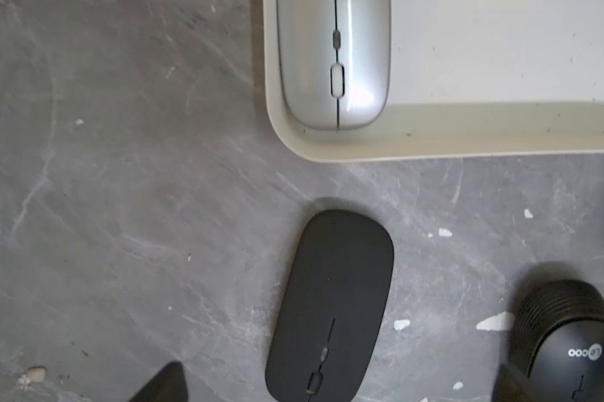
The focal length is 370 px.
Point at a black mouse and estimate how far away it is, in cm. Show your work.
Position in the image: (336, 292)
Edges: (283, 299), (380, 325)
Size in the image = √((380 − 283)² + (325 − 299)²) = 100 px
Real size ≈ 5.9 cm
Distance from the camera = focal length × real size / size in the image = 370 × 5.9 / 100 = 21.8 cm
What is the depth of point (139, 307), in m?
0.217
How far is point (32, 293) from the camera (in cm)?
21.0
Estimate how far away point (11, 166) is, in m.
0.202
